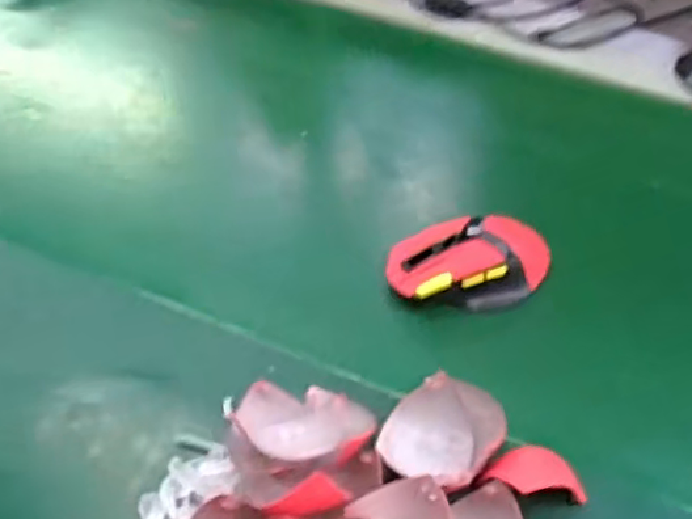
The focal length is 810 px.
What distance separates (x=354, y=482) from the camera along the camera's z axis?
0.47 metres

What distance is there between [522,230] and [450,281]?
0.239 ft

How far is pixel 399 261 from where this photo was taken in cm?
58.7

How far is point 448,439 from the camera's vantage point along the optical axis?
479mm

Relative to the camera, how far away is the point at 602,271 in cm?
72.8

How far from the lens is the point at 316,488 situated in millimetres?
431

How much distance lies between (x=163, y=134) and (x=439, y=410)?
37.4 cm

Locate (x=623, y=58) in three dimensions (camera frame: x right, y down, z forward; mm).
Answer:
(281, -204, 783)

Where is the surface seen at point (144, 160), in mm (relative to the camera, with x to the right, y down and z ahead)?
(-162, -82, 703)

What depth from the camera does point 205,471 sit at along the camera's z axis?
475 millimetres

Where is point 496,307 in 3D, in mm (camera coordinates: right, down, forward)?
(111, 35, 580)

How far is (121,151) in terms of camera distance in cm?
71.1

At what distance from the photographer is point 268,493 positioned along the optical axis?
0.47m

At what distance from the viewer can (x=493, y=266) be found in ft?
1.83

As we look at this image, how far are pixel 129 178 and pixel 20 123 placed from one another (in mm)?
129
